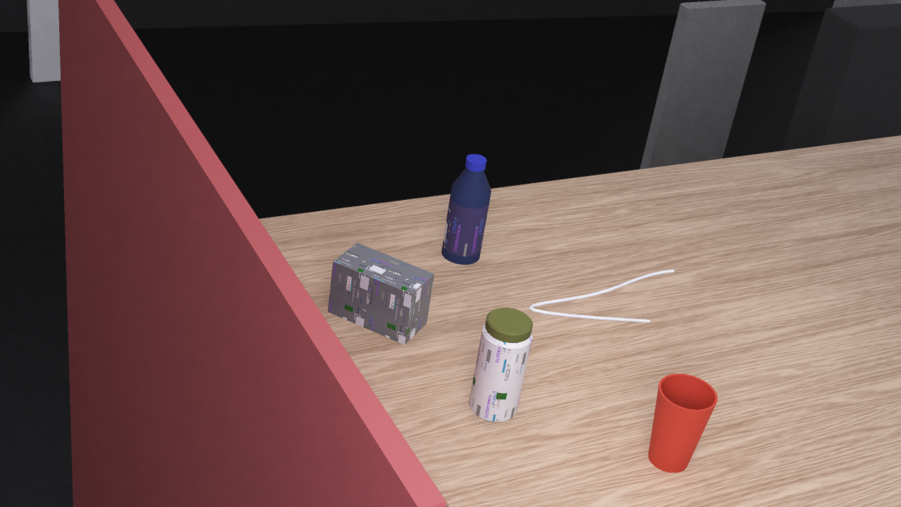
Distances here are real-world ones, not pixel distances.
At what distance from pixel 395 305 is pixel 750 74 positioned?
3.62 metres

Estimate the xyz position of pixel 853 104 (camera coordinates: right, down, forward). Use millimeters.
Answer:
(929, -343, 2913)

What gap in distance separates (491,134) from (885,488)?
2.76 meters

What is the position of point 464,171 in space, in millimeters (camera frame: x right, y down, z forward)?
(21, -121, 1856)

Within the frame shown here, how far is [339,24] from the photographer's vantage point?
4.86 meters

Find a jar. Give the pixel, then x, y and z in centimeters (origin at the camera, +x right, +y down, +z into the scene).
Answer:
(500, 365), at (6.2, 13.7, 155.0)

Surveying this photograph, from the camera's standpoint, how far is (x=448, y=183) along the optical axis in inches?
153.86

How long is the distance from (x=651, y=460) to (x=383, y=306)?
0.41 metres

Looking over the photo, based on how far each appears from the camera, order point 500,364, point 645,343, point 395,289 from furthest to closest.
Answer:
point 645,343 > point 395,289 > point 500,364

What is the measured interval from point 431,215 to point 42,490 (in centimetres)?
111.7

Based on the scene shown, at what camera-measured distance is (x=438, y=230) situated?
6.518ft

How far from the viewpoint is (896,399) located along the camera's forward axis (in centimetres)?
176.8

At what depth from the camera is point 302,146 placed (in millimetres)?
3983

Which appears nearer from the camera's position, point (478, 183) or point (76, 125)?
point (76, 125)

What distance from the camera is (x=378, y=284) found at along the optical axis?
169.4 centimetres

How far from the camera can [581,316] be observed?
183.0 cm

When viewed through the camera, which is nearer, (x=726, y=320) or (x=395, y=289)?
(x=395, y=289)

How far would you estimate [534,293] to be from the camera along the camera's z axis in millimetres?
1872
